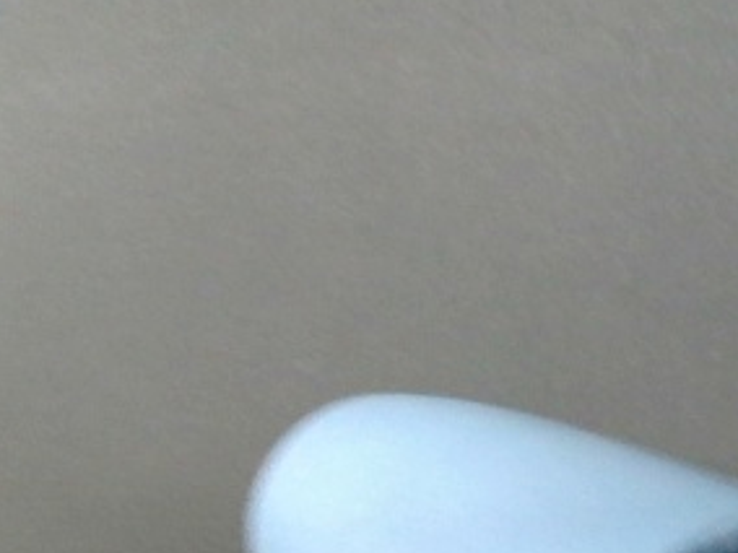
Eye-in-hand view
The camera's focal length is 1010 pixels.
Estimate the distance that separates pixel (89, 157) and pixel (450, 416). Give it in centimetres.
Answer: Approximately 16.4 centimeters.
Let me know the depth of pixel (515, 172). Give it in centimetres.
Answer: The camera is 22.6 centimeters from pixel (515, 172).
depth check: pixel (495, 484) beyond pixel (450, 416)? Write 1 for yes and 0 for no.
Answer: 0
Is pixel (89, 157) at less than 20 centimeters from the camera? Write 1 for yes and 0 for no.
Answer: 0
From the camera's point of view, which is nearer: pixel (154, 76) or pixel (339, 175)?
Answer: Pretty sure it's pixel (339, 175).
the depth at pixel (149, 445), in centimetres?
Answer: That's 29.4 centimeters.
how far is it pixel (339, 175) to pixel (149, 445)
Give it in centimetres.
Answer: That's roughly 10.0 centimeters.
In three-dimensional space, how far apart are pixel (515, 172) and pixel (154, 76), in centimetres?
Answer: Straight line: 12.5 centimeters.
